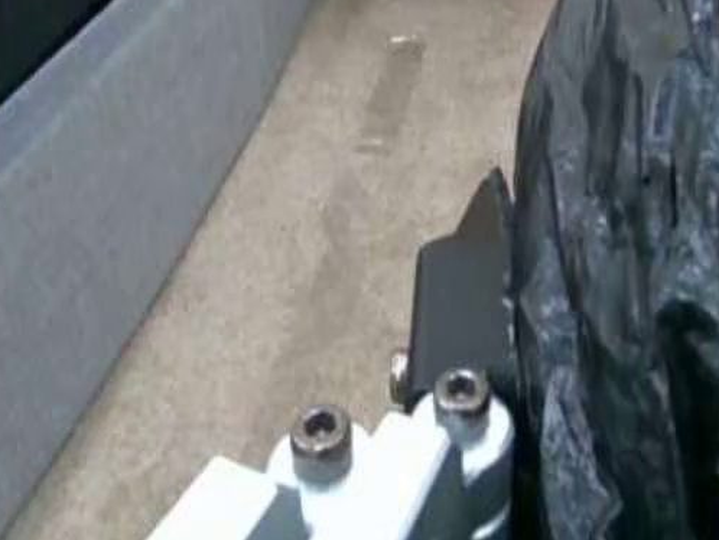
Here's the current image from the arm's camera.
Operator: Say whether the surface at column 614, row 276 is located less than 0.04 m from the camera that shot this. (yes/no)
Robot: No.
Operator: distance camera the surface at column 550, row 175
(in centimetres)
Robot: Somewhere near 10.7 cm.
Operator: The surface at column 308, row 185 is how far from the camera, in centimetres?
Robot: Approximately 76.9 cm.
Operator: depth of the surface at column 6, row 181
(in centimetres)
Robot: 50.7 cm, roughly.
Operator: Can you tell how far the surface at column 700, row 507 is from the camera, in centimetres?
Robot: 8.7 cm or so.
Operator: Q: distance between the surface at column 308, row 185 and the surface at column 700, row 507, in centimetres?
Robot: ~69.5 cm
